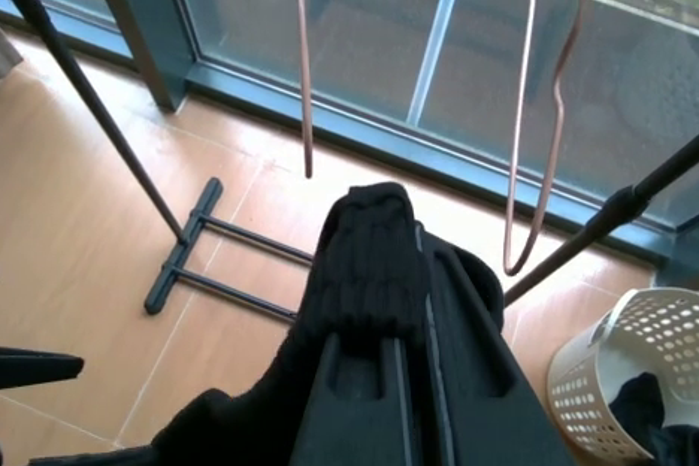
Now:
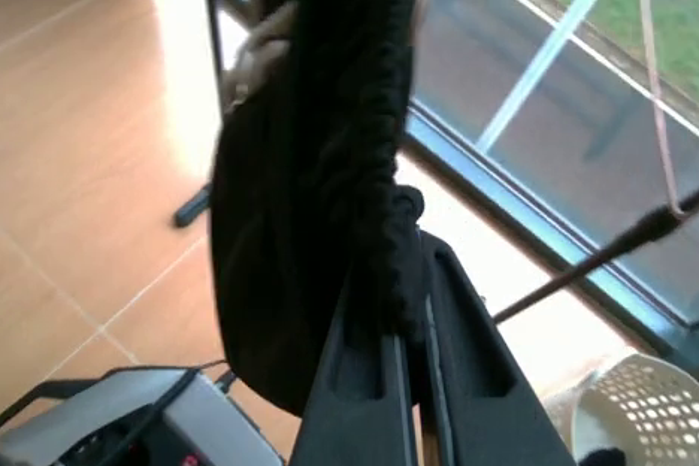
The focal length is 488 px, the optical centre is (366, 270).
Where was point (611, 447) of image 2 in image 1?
[640, 373]
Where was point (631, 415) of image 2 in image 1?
[649, 339]
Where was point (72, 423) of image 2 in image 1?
out of view
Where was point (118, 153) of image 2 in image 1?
[66, 260]
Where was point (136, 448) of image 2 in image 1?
out of view
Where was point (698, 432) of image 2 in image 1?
out of view
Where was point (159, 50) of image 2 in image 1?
[66, 140]
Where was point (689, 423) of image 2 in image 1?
out of view
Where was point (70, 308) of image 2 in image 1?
[78, 433]
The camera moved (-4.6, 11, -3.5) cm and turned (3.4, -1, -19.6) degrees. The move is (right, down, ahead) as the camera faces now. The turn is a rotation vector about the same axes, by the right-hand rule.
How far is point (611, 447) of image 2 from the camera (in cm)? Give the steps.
In image 1: (640, 373)
Lens distortion: small
With the camera's turn undone = (640, 373) rotated by (-3.4, 1, 19.6) degrees = (600, 495)
Shift in y = 495 - 447 = 48 px
Pixels from centre = 495 - 270 = 225 px
Depth = (focal length × move down - pixels from centre × move ahead) / shift = (488 × 11 - 225 × (-3.5)) / 48 = (5368 - (-787.5)) / 48 = 6155.5 / 48 = 128.2 cm
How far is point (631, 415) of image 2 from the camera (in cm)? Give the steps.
In image 1: (649, 339)
Lens distortion: small
With the camera's turn undone = (649, 339) rotated by (-3.4, 1, 19.6) degrees = (619, 464)
Shift in y = 464 - 415 = 49 px
Pixels from centre = 464 - 270 = 194 px
Depth = (focal length × move down - pixels from centre × move ahead) / shift = (488 × 11 - 194 × (-3.5)) / 49 = (5368 - (-679)) / 49 = 6047 / 49 = 123.4 cm
